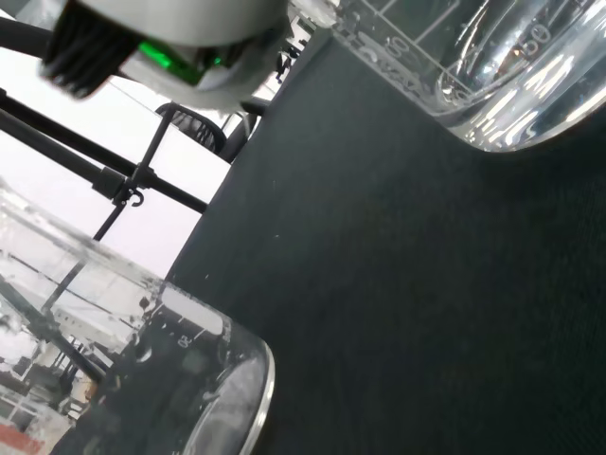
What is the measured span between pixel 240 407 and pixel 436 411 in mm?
72

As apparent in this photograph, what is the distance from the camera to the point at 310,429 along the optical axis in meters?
0.138

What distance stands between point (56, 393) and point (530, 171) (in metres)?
0.122

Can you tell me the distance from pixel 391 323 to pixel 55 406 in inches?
3.31

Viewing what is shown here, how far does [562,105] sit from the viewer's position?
0.376 ft

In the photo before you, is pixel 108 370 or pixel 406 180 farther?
pixel 406 180

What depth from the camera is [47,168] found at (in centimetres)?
171.2

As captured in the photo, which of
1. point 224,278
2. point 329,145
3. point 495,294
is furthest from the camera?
point 224,278

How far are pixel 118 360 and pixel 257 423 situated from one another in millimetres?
41

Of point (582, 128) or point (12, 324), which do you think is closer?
point (582, 128)

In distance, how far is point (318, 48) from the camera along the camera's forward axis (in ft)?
1.700

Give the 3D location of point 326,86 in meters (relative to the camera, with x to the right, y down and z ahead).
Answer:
(0.013, -0.093, 0.381)

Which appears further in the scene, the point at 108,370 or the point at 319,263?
the point at 319,263

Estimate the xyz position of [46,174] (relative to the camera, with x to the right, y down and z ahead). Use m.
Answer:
(-0.757, -0.157, 1.708)

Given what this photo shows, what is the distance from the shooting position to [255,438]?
0.519 ft

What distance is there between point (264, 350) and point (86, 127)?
6.884 feet

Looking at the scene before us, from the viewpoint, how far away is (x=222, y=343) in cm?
16.7

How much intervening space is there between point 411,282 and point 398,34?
0.057 meters

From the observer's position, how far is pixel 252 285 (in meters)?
0.255

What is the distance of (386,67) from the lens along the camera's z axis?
0.408 feet

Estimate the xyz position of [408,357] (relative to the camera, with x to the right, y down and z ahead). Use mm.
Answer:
(21, 27, 121)

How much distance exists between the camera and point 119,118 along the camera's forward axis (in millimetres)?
2215

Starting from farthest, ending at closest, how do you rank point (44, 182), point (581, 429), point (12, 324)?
point (44, 182) > point (12, 324) > point (581, 429)
